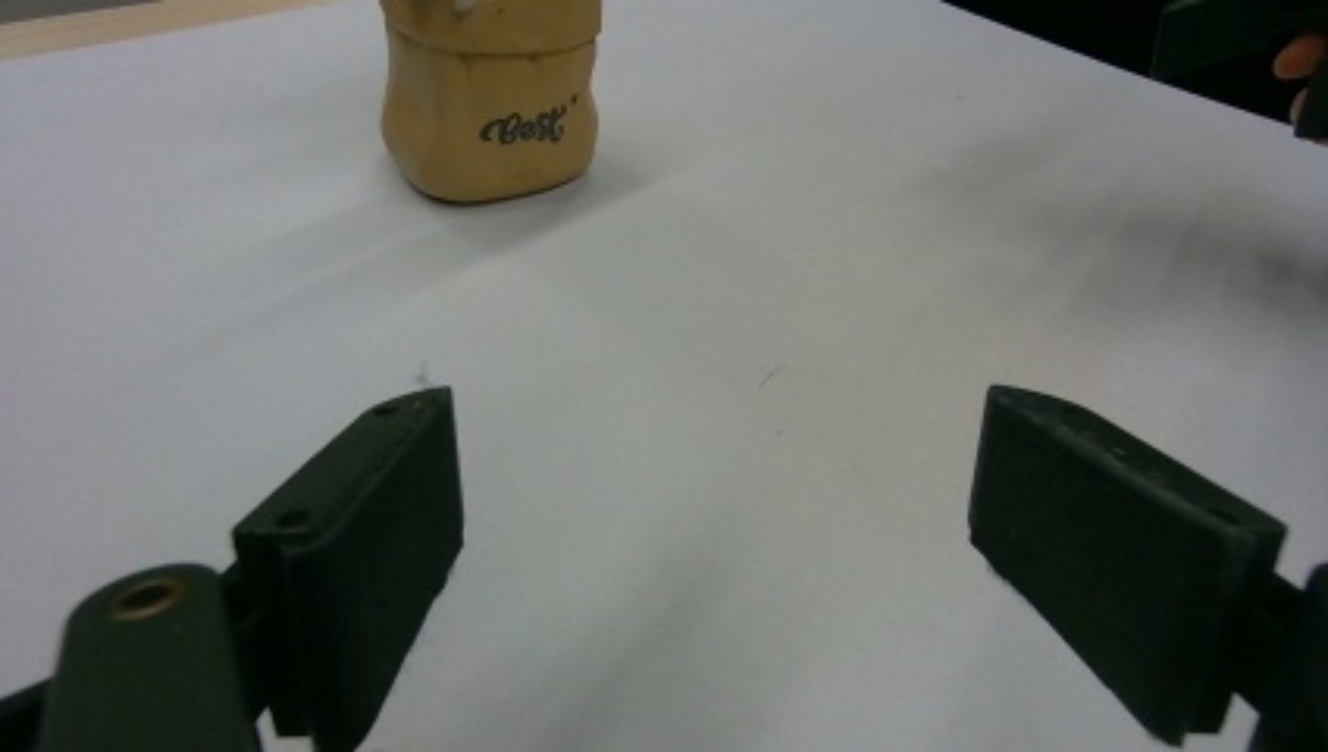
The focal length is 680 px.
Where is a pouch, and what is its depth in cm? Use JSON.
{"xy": [490, 95], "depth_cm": 23.3}
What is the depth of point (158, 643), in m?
0.055
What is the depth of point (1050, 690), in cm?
16.2
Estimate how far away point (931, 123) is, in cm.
37.8
